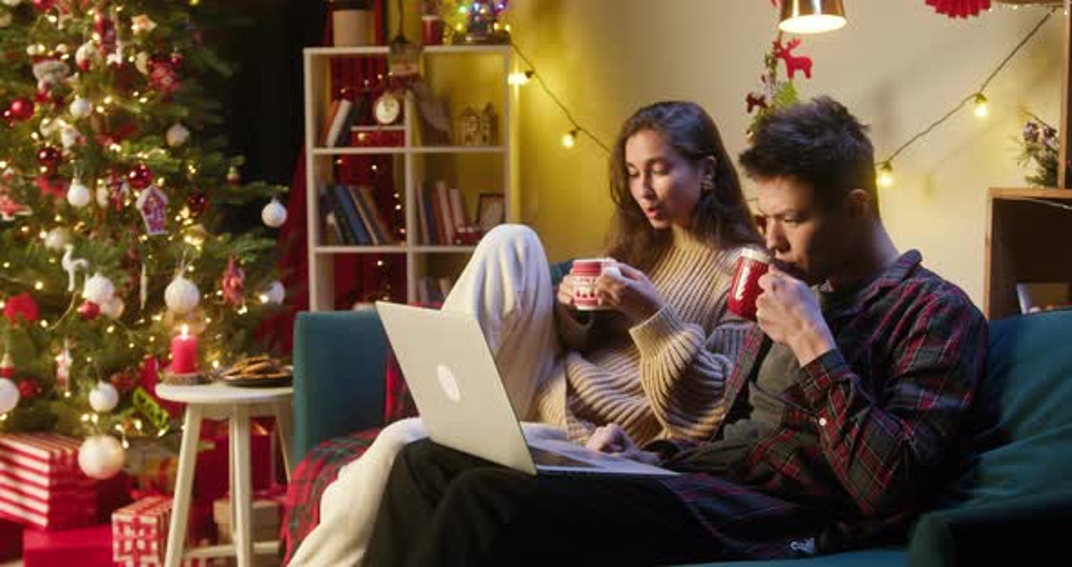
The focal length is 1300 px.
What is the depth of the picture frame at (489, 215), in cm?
432.0
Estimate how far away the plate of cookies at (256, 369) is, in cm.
305.7
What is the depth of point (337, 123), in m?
4.285
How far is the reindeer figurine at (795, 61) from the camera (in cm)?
369.8
